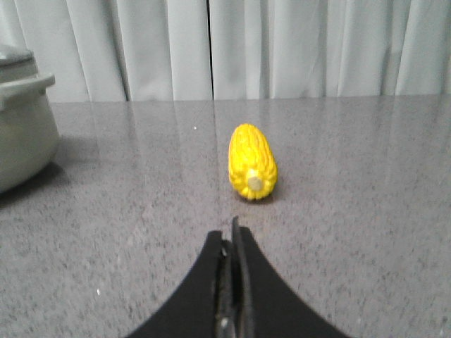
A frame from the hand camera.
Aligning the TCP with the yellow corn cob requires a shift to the right.
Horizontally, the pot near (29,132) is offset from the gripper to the left.
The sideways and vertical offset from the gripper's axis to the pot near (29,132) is 8.6 inches left and 1.4 inches down.
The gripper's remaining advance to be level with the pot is 10.8 inches.
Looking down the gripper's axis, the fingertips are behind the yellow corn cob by 8.7 inches.
